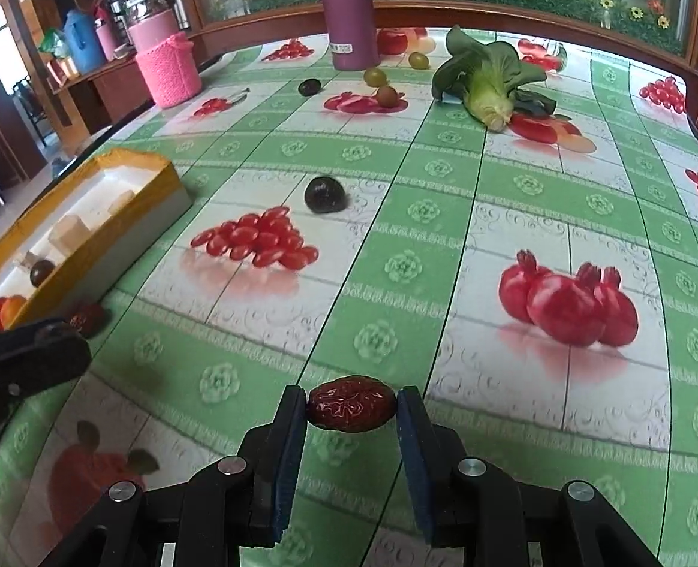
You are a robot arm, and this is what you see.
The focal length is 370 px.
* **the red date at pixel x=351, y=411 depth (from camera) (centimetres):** 11.2
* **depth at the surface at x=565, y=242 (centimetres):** 20.2
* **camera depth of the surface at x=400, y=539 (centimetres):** 11.8
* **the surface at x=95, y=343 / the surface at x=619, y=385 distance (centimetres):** 30.5
